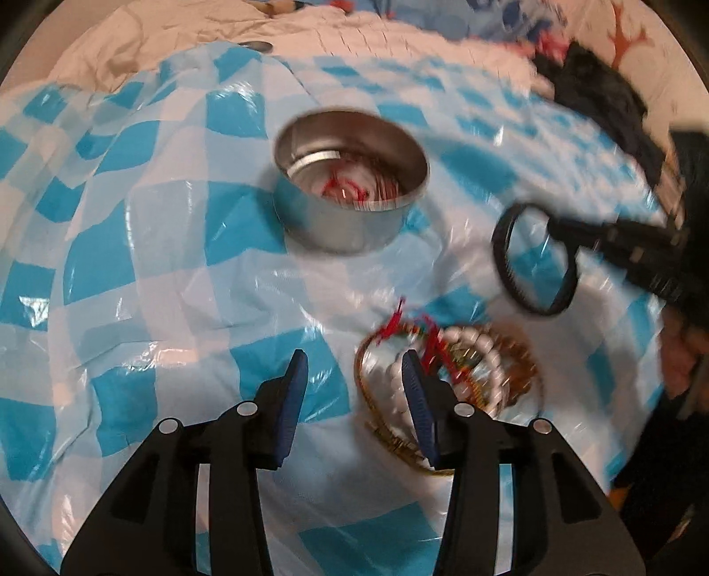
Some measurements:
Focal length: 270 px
Behind the spot at pixel column 282, row 313, at a greater camera distance, sits the round silver tin at column 350, row 186, by 1.7 inches.
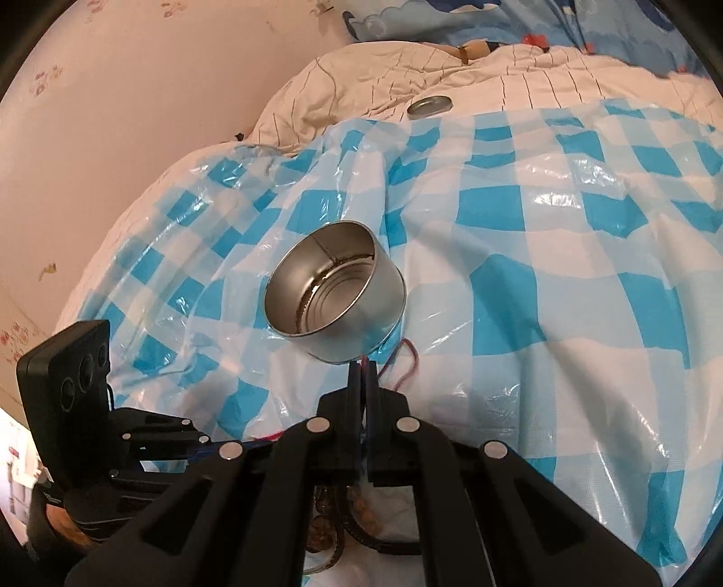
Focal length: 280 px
Behind the spot at pixel column 371, row 456, at a greater camera distance, sits the rumpled white bedding at column 497, row 81, by 13.4 inches.
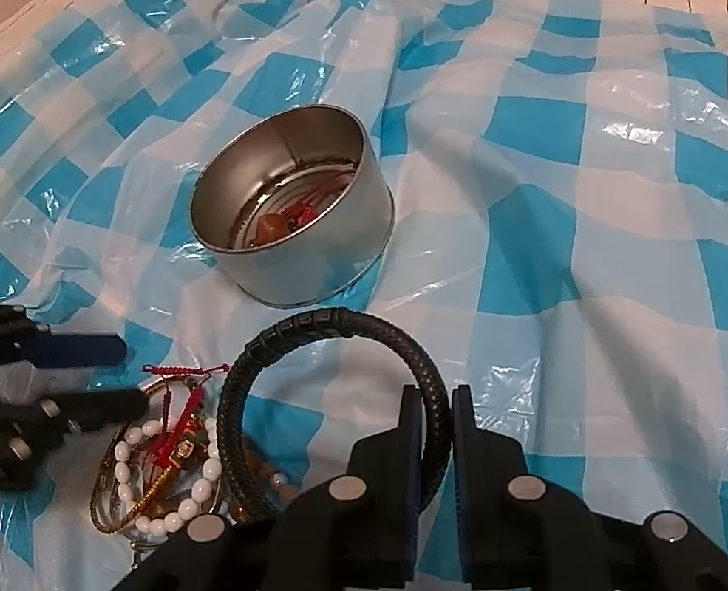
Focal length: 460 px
Behind the spot at pixel column 626, row 220, at a greater camera distance, sits the spot at pixel column 442, row 88, by 4.2 inches.
